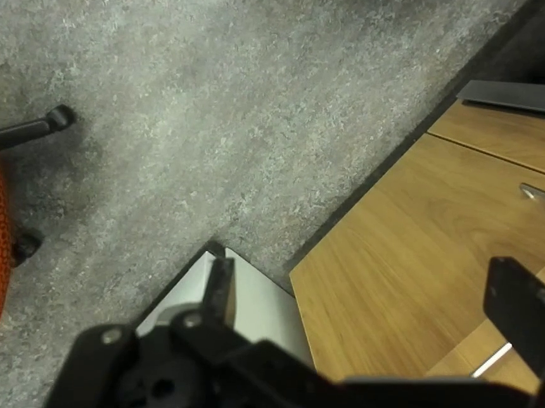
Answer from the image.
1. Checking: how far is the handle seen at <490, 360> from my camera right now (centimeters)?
48.0
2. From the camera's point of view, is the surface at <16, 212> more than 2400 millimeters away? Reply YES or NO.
NO
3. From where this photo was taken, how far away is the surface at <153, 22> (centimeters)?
106.7
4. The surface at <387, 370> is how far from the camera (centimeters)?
63.3
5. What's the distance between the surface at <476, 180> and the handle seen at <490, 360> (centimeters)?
37.5
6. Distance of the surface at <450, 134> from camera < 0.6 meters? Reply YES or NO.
NO
